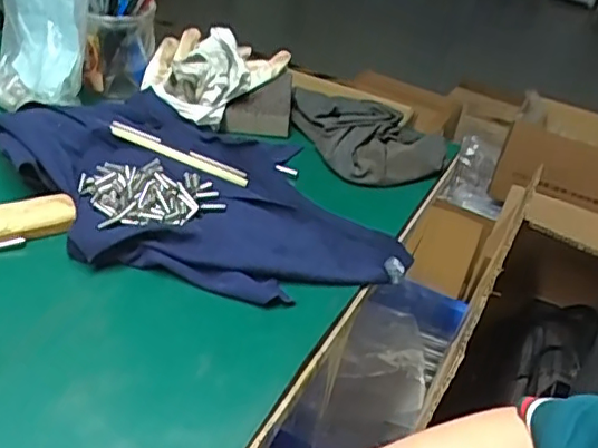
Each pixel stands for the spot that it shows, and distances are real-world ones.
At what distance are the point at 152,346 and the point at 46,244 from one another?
13.2cm

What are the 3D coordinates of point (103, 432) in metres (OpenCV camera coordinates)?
(-0.111, 0.119, 0.359)

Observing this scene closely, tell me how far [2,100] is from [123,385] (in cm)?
37.2

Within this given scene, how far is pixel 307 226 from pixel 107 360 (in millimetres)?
199

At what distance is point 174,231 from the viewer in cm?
47.7

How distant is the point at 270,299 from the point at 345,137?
224 mm

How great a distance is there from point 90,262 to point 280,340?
0.493 ft

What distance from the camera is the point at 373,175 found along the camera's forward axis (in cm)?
59.2

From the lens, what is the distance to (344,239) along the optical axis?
527 millimetres

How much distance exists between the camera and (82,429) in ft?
1.176

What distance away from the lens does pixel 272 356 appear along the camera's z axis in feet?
1.393

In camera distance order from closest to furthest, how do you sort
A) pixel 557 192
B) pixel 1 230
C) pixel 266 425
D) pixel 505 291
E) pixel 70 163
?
1. pixel 266 425
2. pixel 1 230
3. pixel 70 163
4. pixel 505 291
5. pixel 557 192

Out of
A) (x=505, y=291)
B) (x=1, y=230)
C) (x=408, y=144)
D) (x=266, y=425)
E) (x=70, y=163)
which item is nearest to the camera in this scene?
(x=266, y=425)

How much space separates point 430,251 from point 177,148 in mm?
770

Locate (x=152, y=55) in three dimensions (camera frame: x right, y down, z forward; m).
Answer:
(-0.158, -0.182, 0.683)

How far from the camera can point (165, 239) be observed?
46.7 centimetres

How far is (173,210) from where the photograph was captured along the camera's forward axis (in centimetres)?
50.9

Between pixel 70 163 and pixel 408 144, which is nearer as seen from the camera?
pixel 70 163

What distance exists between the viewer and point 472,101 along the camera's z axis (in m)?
2.306

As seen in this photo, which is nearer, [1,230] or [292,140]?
[1,230]

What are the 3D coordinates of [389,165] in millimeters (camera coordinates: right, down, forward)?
(86, -56, 611)

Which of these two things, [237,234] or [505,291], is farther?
[505,291]

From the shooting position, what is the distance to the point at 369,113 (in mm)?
651
